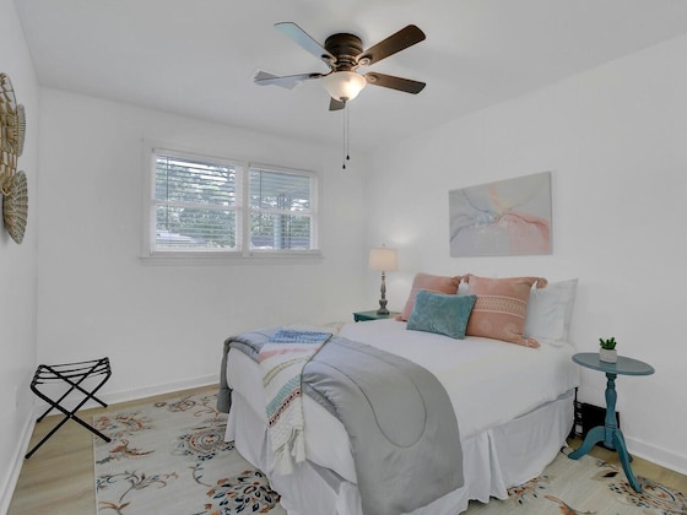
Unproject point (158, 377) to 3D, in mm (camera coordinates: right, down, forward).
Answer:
(-1712, 1111, 3603)

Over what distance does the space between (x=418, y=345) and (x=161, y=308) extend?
2.50m

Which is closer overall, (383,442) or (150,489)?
(383,442)

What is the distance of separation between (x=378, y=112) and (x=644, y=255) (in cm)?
242

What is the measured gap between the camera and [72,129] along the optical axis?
10.7 ft

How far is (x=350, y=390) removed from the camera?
1.60 metres

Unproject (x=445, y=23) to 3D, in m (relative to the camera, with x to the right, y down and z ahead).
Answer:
(0.60, -1.37, 2.23)

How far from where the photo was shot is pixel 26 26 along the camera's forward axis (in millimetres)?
2337

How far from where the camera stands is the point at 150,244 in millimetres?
3589

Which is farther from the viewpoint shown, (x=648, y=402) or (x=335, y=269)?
(x=335, y=269)

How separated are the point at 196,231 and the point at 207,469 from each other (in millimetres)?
2254

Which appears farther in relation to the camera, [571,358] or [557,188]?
[557,188]

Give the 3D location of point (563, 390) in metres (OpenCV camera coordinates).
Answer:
(1.42, 0.86, 2.44)

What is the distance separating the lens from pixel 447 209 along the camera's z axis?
3840 millimetres

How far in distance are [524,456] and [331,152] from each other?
372 centimetres

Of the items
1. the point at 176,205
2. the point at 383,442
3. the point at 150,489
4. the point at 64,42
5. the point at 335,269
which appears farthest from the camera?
the point at 335,269

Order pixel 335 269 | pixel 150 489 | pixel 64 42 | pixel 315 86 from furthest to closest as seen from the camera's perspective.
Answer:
1. pixel 335 269
2. pixel 315 86
3. pixel 64 42
4. pixel 150 489

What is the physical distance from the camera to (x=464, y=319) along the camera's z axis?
268 cm

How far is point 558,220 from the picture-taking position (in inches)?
115

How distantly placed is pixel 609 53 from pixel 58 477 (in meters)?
4.32

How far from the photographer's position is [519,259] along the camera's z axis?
3176 millimetres

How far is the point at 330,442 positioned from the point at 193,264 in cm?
271

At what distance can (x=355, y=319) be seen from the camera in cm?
437
